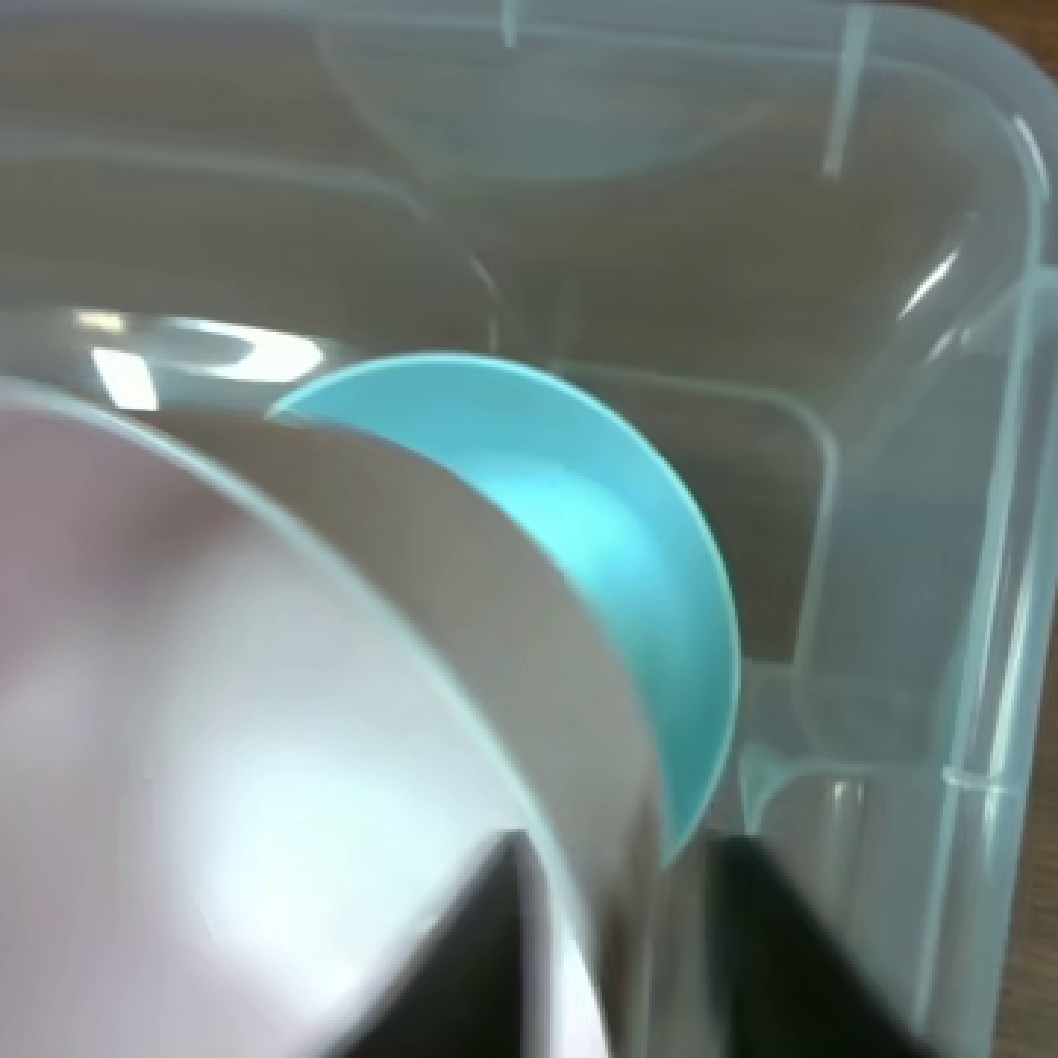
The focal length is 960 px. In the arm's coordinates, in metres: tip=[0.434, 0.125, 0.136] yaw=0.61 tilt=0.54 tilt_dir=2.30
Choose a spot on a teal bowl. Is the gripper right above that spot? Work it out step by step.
Teal bowl: pixel (571, 504)
Spot straight below the gripper: (692, 727)
Error right in the image ≈ -0.021 m
Error up in the image ≈ 0.047 m
Image right, in the arm's axes = (cos(yaw), sin(yaw)) = (cos(0.61), sin(0.61)) = (0.820, 0.573)
Image up, in the arm's axes = (-sin(yaw), cos(yaw)) = (-0.573, 0.820)
Move = error right · image right + error up · image up = -0.021 · (0.820, 0.573) + 0.047 · (-0.573, 0.820) = (-0.044, 0.027) m
New position = tip + move = (0.434, 0.125) + (-0.044, 0.027) = (0.390, 0.152) m
Distance to move = √((-0.044)² + 0.027²) = 0.052 m
Lined up (within 0.02 m)? 0.052 ≥ 0.02, so no
